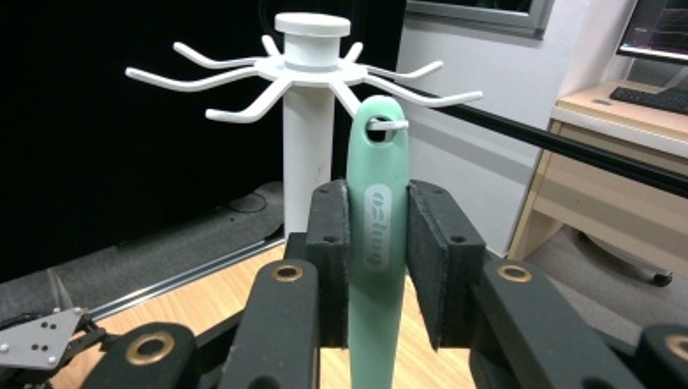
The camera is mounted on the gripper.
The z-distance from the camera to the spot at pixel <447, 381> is 0.49 m.
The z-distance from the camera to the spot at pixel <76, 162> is 1.22 m.
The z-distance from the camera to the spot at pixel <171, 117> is 1.36 m.
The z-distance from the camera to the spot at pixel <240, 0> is 1.34 m.
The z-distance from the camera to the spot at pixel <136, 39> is 1.17 m.
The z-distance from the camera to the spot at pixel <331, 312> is 0.08 m.
